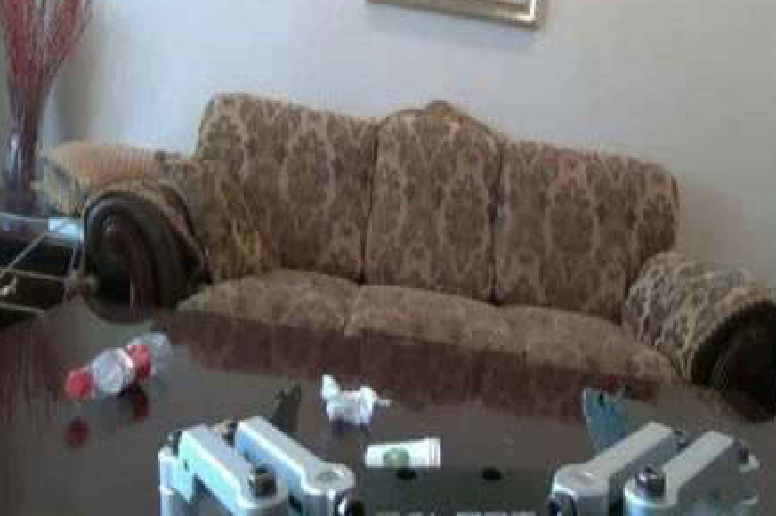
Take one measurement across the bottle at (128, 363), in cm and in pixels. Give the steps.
Physical size ≈ 18.9 cm
Opposite edges: (66, 395), (169, 342)
Size in pixels = √((169 - 66)² + (395 - 342)²) = 116 px
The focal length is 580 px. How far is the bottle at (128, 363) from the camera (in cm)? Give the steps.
Distance = focal length · physical size / size in pixels = 580 · 18.9 / 116 = 94.5 cm
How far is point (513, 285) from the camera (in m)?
2.464
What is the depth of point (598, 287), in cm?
246.0
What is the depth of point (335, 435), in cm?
96.1
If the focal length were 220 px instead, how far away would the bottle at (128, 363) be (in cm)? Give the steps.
Distance = focal length · physical size / size in pixels = 220 · 18.9 / 116 = 35.8 cm
